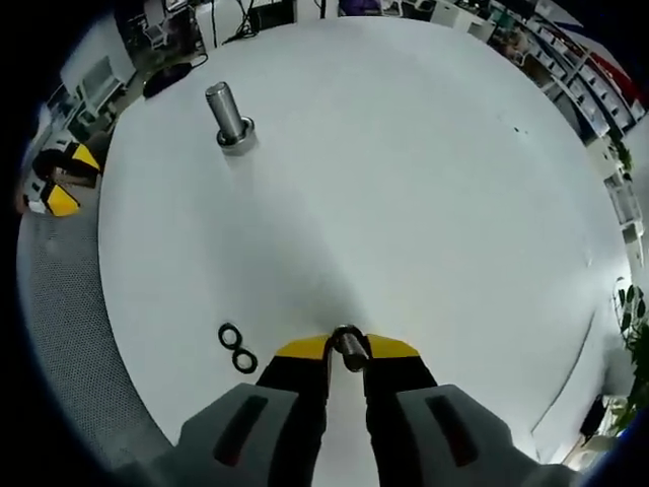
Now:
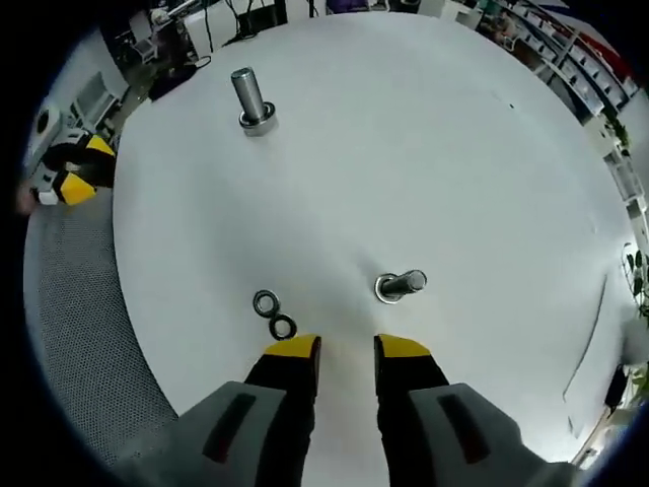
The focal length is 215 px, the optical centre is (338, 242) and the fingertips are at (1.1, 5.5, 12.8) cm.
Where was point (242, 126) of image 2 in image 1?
[220, 144]
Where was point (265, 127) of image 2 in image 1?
[244, 146]
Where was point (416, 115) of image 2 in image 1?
[413, 135]
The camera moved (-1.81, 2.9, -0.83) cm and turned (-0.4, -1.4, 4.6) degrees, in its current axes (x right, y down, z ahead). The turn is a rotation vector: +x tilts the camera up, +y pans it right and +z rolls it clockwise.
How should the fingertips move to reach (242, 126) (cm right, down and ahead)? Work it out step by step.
Same point in image 1: (220, 144)
Lens distortion: too large to triangulate
Estimated depth ≈ 16.5 cm
Right of the camera ≈ -9.0 cm
Down from the camera ≈ -10.9 cm
Offset = (right, down, depth) - fingertips = (-9.0, -10.9, 16.5) - (1.1, 5.5, 12.8) = (-10.1, -16.4, 3.7) cm
Would closing now pinch that exact spot? no
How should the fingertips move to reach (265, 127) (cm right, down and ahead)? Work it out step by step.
Same point in image 1: (244, 146)
Lens distortion: too large to triangulate
Estimated depth ≈ 17.1 cm
Right of the camera ≈ -6.9 cm
Down from the camera ≈ -10.7 cm
Offset = (right, down, depth) - fingertips = (-6.9, -10.7, 17.1) - (1.1, 5.5, 12.8) = (-8.0, -16.2, 4.3) cm
Would closing now pinch that exact spot? no
